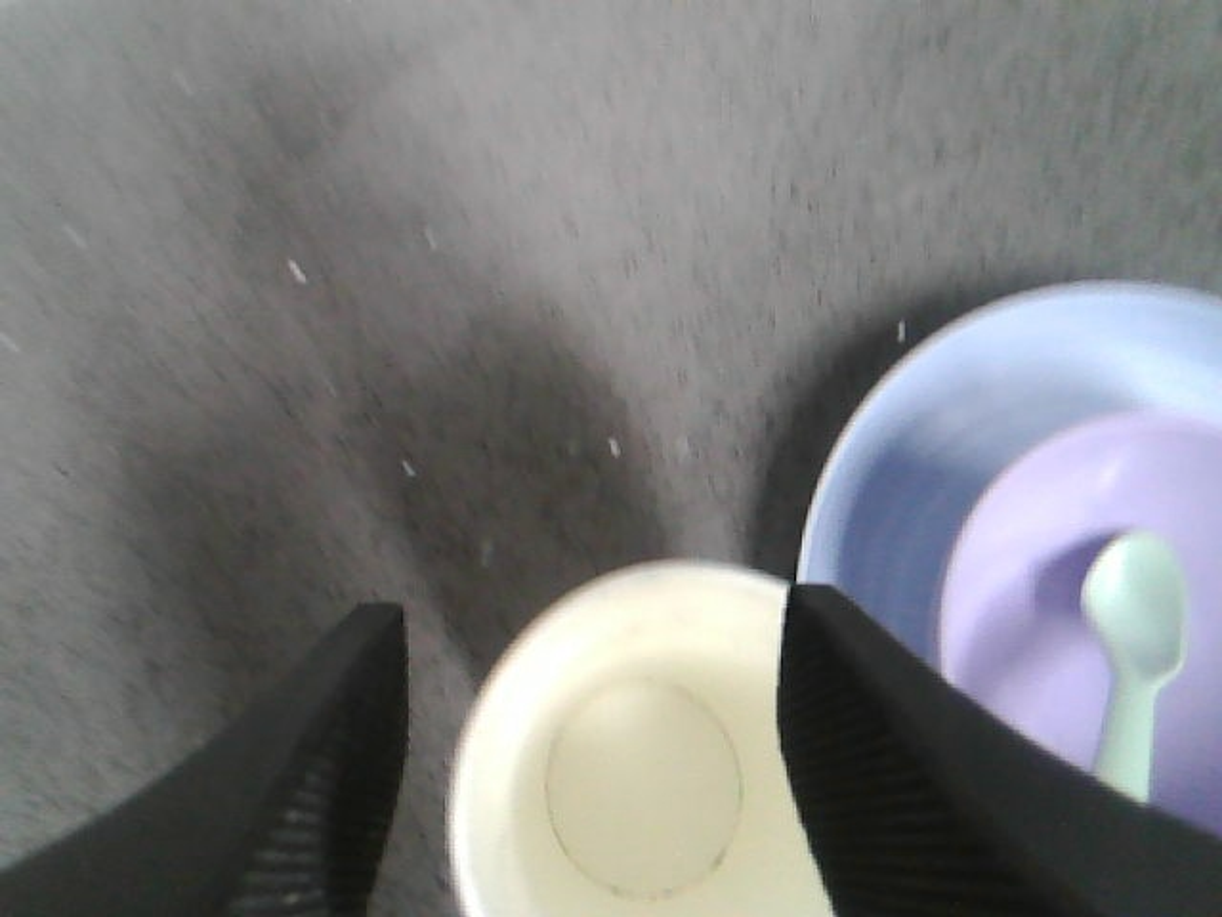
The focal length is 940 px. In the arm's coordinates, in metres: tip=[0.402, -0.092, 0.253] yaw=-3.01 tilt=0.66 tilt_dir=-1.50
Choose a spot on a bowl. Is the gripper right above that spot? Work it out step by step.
Bowl: at (1054, 358)
Spot straight below the gripper: (571, 659)
Offset right in the image ~ 0.159 m
Offset up in the image ~ 0.098 m
Image right, in the arm's axes = (cos(yaw), sin(yaw)) = (cos(-3.01), sin(-3.01)) = (-0.991, -0.131)
Image up, in the arm's axes = (-sin(yaw), cos(yaw)) = (0.131, -0.991)
Move = offset right * image right + offset up * image up = 0.159 * (-0.991, -0.131) + 0.098 * (0.131, -0.991) = (-0.145, -0.118) m
New position = tip + move = (0.402, -0.092) + (-0.145, -0.118) = (0.257, -0.210) m
Distance to move = sqrt((-0.145)**2 + (-0.118)**2) = 0.187 m
Lined up (within 0.02 m)? 0.187 >= 0.02, so no
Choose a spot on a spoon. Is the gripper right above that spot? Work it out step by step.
Spoon: at (1135, 591)
Spot straight below the gripper: (571, 659)
Offset right in the image ~ 0.172 m
Offset up in the image ~ 0.024 m
Image right, in the arm's axes = (cos(yaw), sin(yaw)) = (cos(-3.01), sin(-3.01)) = (-0.991, -0.131)
Image up, in the arm's axes = (-sin(yaw), cos(yaw)) = (0.131, -0.991)
Move = offset right * image right + offset up * image up = 0.172 * (-0.991, -0.131) + 0.024 * (0.131, -0.991) = (-0.167, -0.046) m
New position = tip + move = (0.402, -0.092) + (-0.167, -0.046) = (0.235, -0.138) m
Distance to move = sqrt((-0.167)**2 + (-0.046)**2) = 0.173 m
Lined up (within 0.02 m)? 0.173 >= 0.02, so no
